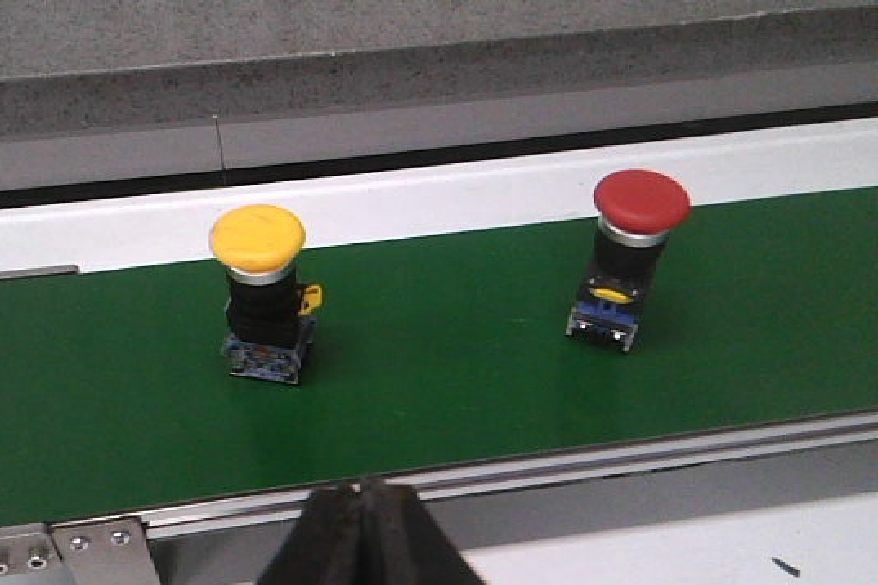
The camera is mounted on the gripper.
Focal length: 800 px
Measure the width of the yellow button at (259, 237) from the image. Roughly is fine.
4 cm.

